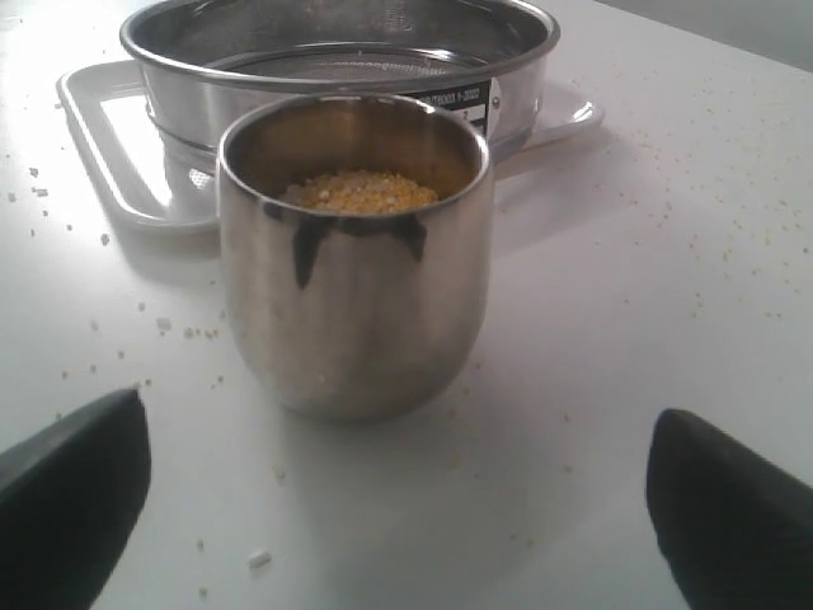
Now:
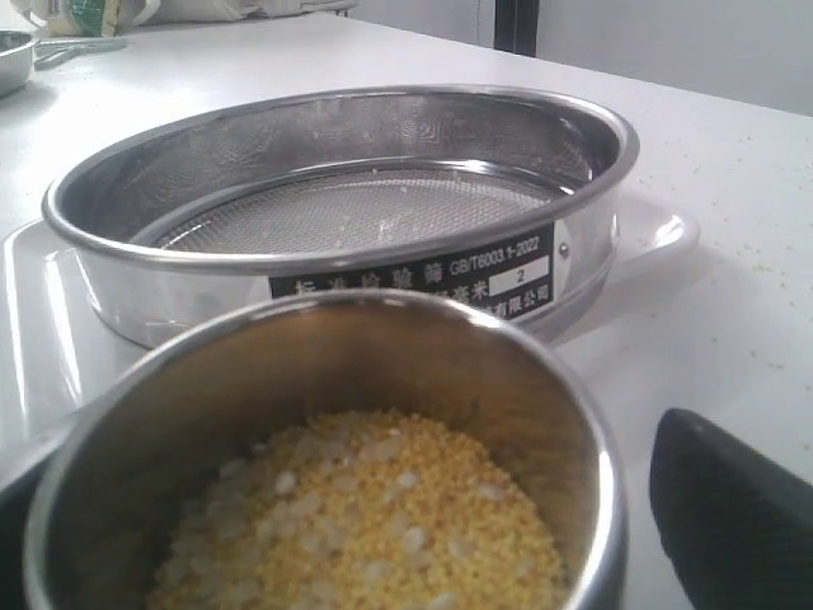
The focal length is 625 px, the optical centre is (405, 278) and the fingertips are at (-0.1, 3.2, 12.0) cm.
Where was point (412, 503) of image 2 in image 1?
[392, 209]
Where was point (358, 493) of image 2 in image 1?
[364, 203]
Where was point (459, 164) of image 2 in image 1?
[429, 52]
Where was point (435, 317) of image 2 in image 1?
[410, 109]
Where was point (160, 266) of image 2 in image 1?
[213, 81]
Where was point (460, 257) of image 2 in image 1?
[426, 95]
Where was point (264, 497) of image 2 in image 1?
[312, 200]
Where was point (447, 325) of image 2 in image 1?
[415, 112]
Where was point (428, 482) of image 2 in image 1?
[402, 202]
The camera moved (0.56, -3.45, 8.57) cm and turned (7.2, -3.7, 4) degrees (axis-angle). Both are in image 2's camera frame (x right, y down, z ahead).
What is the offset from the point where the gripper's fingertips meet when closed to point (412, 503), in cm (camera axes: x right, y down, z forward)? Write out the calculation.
Match in image 1: (392, 209)
Lens distortion: small
With the camera's turn undone = (392, 209) rotated by (-7.2, 3.7, -4) degrees = (430, 287)
Parallax in y = 287 - 503 = -216 px
Pixels from centre = 287 - 278 = 9 px
Depth = (focal length * move down - pixels from centre * move ahead) / parallax = (625 * (-3.45) - 9 * 8.57) / (-216) = (-2156.25 - 77.13) / (-216) = -2233.38 / (-216) = 10.3 cm
Right of the camera = (x - centre x) * depth / focal length = (412 - 405) * 10.3 / 625 = 0.1 cm
Down from the camera = (y - centre y) * depth / focal length = (503 - 278) * 10.3 / 625 = 3.7 cm
From the fingertips = (right, down, depth) - fingertips = (0.1, 3.7, 10.3) - (-0.1, 3.2, 12.0) = (0.2, 0.5, -1.7) cm
Would the fingertips close on that exact spot? yes
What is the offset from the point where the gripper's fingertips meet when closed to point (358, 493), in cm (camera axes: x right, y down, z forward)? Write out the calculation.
Match in image 1: (364, 203)
Lens distortion: small
With the camera's turn undone = (364, 203) rotated by (-7.2, 3.7, -4) degrees = (402, 284)
Parallax in y = 284 - 493 = -209 px
Pixels from centre = 284 - 278 = 6 px
Depth = (focal length * move down - pixels from centre * move ahead) / parallax = (625 * (-3.45) - 6 * 8.57) / (-209) = (-2156.25 - 51.42) / (-209) = -2207.67 / (-209) = 10.6 cm
Right of the camera = (x - centre x) * depth / focal length = (358 - 405) * 10.6 / 625 = -0.8 cm
Down from the camera = (y - centre y) * depth / focal length = (493 - 278) * 10.6 / 625 = 3.6 cm
From the fingertips = (right, down, depth) - fingertips = (-0.8, 3.6, 10.6) - (-0.1, 3.2, 12.0) = (-0.7, 0.4, -1.4) cm
Would the fingertips close on that exact spot? yes
